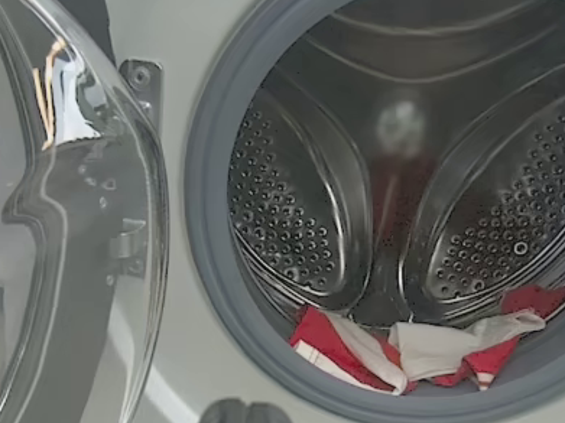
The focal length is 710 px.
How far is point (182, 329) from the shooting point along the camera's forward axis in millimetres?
508

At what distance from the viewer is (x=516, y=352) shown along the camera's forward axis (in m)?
0.521

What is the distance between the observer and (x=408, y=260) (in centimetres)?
82.3

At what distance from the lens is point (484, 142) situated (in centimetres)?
78.7

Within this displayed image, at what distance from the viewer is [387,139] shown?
2.604 feet

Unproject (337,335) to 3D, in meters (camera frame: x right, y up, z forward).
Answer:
(0.044, -0.098, 0.550)

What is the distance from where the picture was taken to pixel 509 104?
0.775 metres

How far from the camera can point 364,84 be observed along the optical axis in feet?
2.523

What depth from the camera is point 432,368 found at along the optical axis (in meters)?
0.539

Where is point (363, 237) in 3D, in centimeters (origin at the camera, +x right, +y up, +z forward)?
(9.2, -3.2, 81.6)

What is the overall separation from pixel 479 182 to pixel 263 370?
1.296ft

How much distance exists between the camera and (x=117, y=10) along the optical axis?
1.489 feet

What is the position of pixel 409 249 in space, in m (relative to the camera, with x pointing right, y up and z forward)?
(0.146, -0.045, 0.820)
